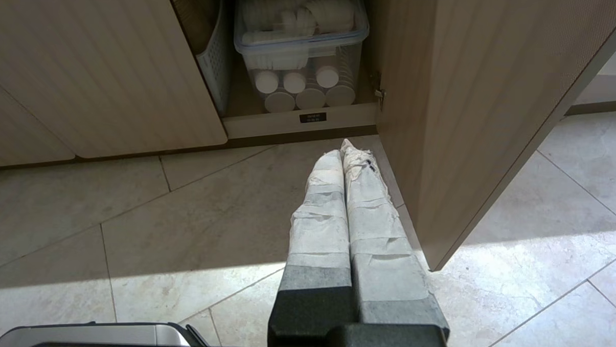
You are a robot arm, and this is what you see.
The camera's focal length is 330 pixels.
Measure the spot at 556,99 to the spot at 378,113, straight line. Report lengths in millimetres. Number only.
558
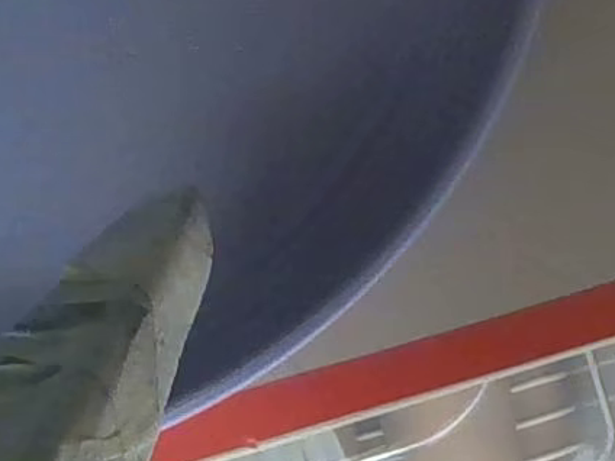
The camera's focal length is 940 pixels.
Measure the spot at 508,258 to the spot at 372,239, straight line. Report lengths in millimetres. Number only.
35
